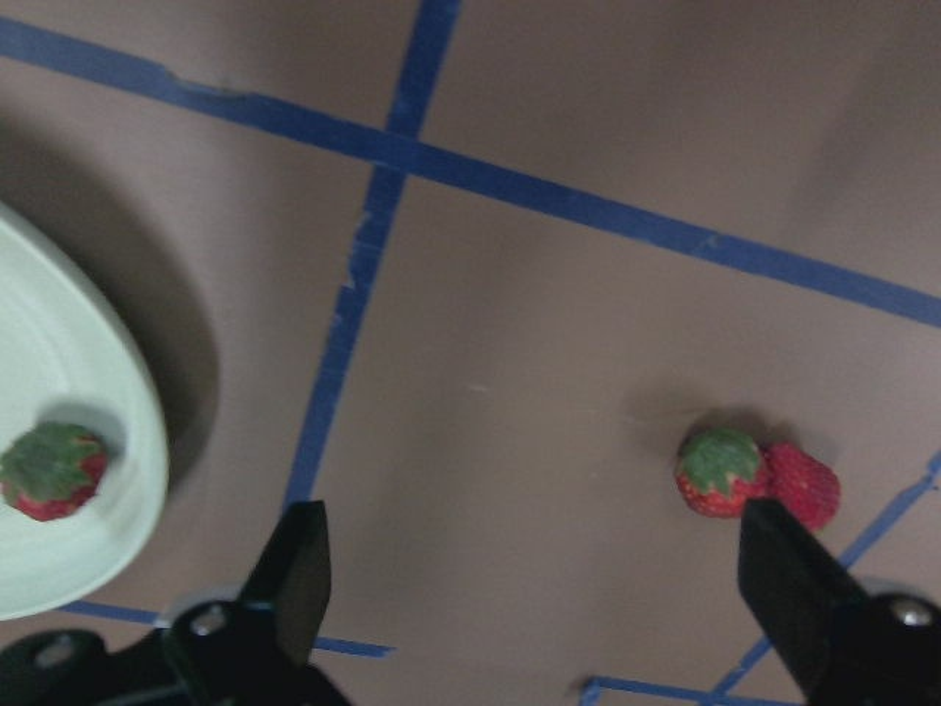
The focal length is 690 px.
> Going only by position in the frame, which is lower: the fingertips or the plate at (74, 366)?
The fingertips.
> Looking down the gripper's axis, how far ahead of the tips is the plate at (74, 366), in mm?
Approx. 60 mm.
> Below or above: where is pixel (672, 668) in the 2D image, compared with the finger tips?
Below.
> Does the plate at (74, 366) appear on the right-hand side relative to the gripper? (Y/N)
N
